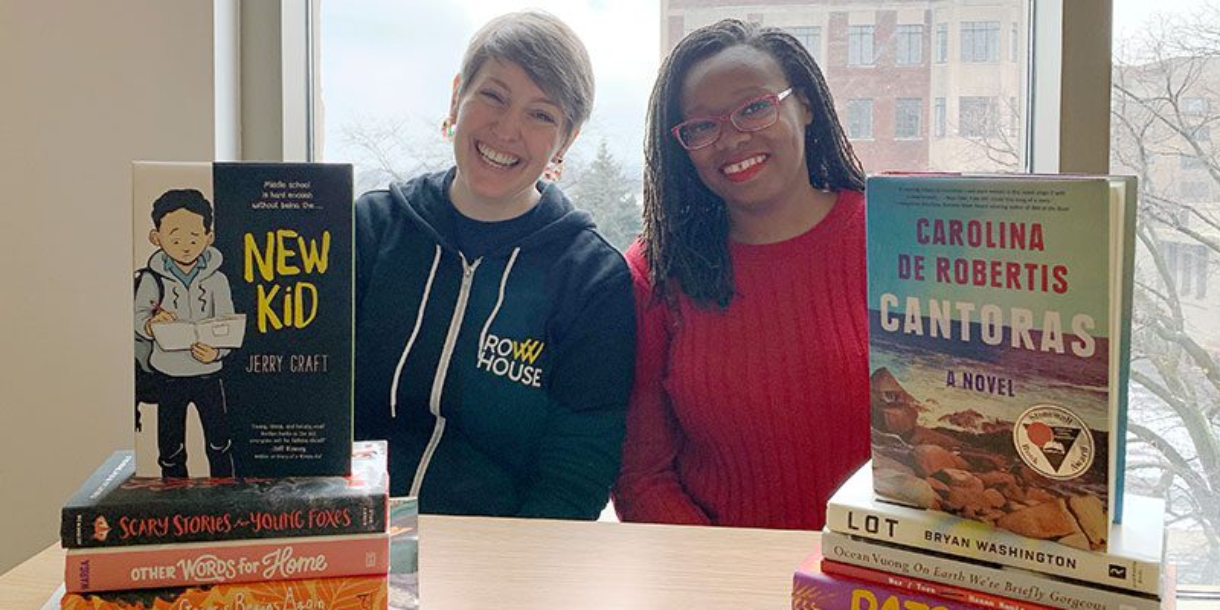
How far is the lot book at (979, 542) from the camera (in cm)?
95.2
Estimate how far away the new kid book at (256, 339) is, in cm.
103.4
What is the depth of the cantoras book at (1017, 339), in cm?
94.1
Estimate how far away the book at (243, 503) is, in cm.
98.8
